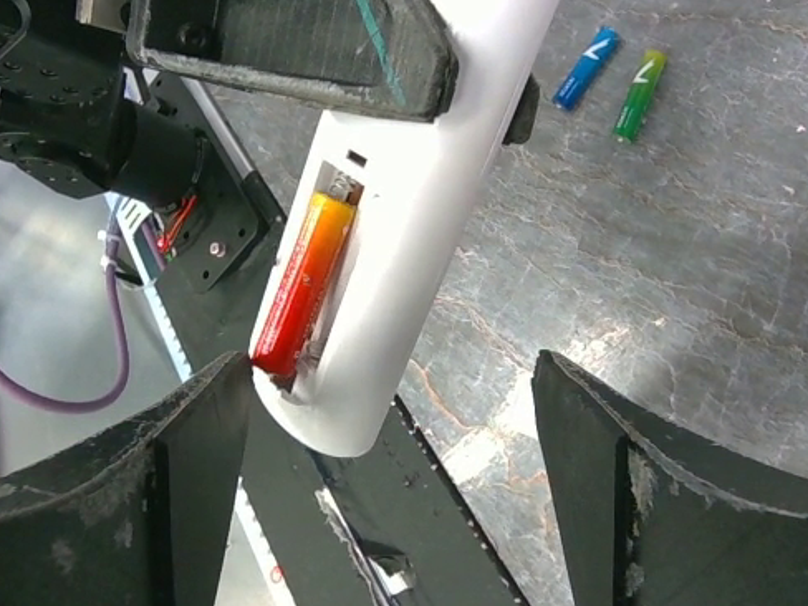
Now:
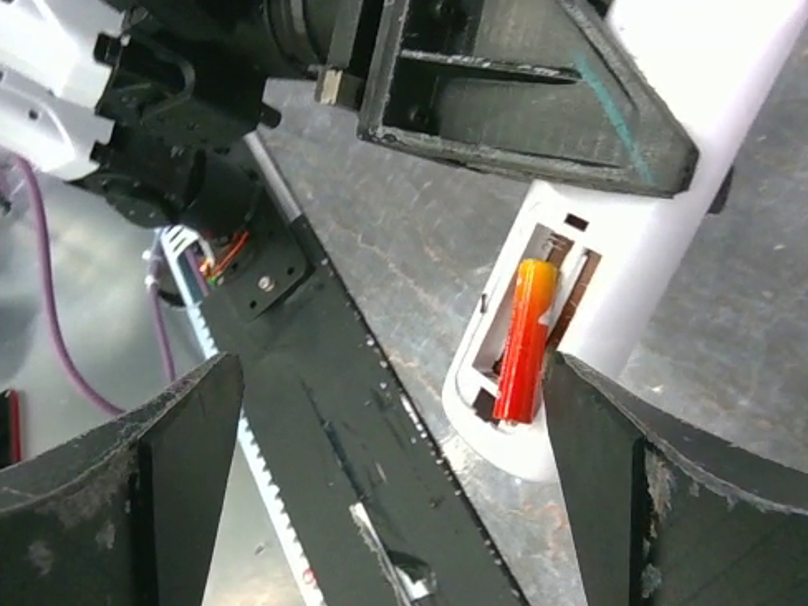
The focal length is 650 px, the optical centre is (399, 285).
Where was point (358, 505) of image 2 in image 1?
[325, 490]
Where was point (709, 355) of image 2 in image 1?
[720, 273]
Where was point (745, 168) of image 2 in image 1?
[750, 38]
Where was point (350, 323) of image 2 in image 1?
hidden
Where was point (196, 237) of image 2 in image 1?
[149, 210]
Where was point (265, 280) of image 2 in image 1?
[216, 246]
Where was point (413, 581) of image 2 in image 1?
[389, 575]
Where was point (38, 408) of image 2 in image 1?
[9, 410]
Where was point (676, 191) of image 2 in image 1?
moved
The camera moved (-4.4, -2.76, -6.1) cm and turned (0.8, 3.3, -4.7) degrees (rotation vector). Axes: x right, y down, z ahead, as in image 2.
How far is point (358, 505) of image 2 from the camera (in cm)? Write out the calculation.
Match in image 1: (325, 490)
Lens distortion: small
Corrected for the turn = (325, 490) rotated by (-0.8, -3.3, 4.7) degrees = (269, 494)
Shift in x = 269 - 358 = -89 px
Pixels from centre = 269 - 399 = -130 px
Depth = (focal length * move right - pixels from centre * move ahead) / shift = (650 * (-4.4) - (-130) * (-6.1)) / (-89) = (-2860 - 793) / (-89) = -3653 / (-89) = 41.0 cm
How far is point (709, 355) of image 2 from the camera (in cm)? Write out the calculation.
Match in image 1: (720, 273)
Lens distortion: small
Corrected for the turn = (720, 273) rotated by (-0.8, -3.3, 4.7) degrees = (674, 306)
Shift in y = 306 - 355 = -49 px
Pixels from centre = 306 - 285 = 21 px
Depth = (focal length * move down - pixels from centre * move ahead) / shift = (650 * (-2.76) - 21 * (-6.1)) / (-49) = (-1794 - (-128.1)) / (-49) = -1665.9 / (-49) = 34.0 cm
